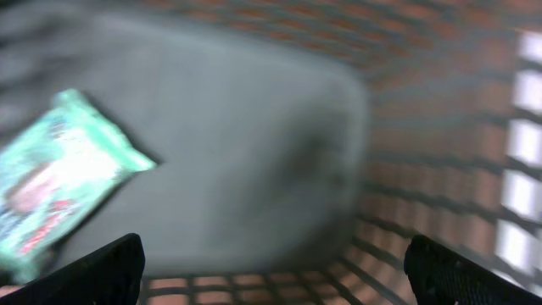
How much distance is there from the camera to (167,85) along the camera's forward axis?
250 mm

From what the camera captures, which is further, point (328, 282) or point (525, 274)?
point (328, 282)

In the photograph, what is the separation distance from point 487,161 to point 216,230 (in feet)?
0.776

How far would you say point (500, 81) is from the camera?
200mm

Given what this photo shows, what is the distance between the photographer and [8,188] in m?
0.189

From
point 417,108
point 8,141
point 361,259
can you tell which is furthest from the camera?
point 361,259

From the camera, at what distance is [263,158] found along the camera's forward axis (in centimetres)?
28.5

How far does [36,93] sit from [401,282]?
35.0cm

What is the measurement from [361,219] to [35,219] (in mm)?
298

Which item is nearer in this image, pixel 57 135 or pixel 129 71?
pixel 57 135

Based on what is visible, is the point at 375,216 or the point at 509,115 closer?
the point at 509,115

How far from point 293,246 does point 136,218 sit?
15.9 cm

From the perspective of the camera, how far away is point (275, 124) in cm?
28.9

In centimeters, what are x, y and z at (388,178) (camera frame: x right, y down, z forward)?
(12.3, 2.7, 28.9)

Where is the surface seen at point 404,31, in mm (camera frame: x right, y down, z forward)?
(111, -101, 228)

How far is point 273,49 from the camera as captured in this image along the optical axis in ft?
0.912

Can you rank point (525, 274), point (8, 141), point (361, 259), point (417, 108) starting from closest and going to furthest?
point (525, 274)
point (8, 141)
point (417, 108)
point (361, 259)

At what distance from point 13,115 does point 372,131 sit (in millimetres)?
331

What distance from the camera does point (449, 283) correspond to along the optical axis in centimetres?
7.0

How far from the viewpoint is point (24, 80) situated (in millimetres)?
213

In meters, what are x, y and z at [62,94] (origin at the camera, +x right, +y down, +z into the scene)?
(-0.169, -0.047, 0.222)

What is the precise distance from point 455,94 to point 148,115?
26.6 centimetres

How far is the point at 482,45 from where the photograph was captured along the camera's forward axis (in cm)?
20.3
